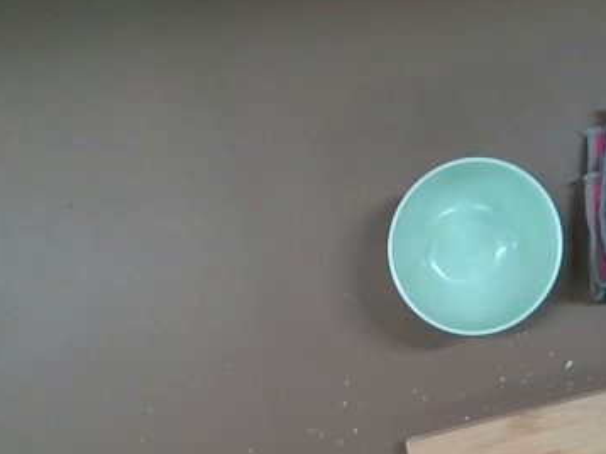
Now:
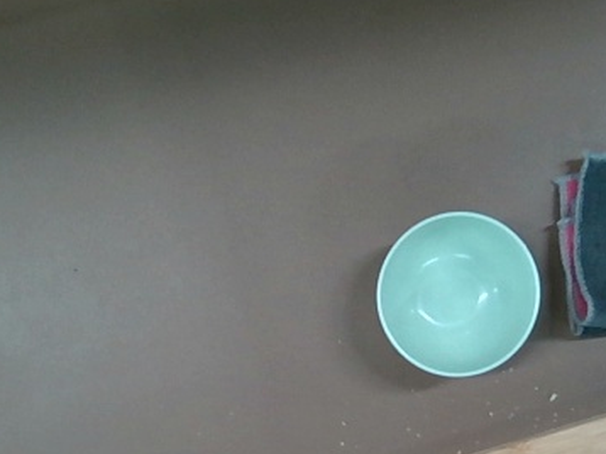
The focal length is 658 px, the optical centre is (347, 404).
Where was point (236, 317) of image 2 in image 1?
[238, 264]
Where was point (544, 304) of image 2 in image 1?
[565, 264]
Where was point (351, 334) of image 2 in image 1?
[358, 287]
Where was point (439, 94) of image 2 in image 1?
[465, 32]
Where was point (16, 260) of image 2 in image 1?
[8, 193]
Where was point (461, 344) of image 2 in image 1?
[474, 302]
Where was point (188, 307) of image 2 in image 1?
[188, 251]
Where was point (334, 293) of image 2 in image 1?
[343, 243]
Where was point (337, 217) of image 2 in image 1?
[350, 162]
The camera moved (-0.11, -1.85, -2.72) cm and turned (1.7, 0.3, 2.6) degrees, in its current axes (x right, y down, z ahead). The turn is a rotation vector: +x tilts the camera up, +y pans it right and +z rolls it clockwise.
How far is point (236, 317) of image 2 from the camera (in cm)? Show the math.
Match in image 1: (238, 264)
Lens distortion: small
With the camera's turn undone = (238, 264) rotated by (-1.7, -0.3, -2.6) degrees = (229, 289)
Shift in y = 289 - 317 = -28 px
Pixels from centre = 289 - 404 = -115 px
Depth = (focal length · move down - pixels from centre · move ahead) / shift = (658 · (-1.85) - (-115) · (-2.72)) / (-28) = (-1217.3 - 312.8) / (-28) = -1530.1 / (-28) = 54.6 cm
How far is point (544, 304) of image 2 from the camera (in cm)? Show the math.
Match in image 1: (565, 264)
Lens distortion: small
With the camera's turn undone = (565, 264) rotated by (-1.7, -0.3, -2.6) degrees = (554, 275)
Shift in y = 275 - 304 = -29 px
Pixels from centre = 275 - 404 = -129 px
Depth = (focal length · move down - pixels from centre · move ahead) / shift = (658 · (-1.85) - (-129) · (-2.72)) / (-29) = (-1217.3 - 350.88) / (-29) = -1568.18 / (-29) = 54.1 cm
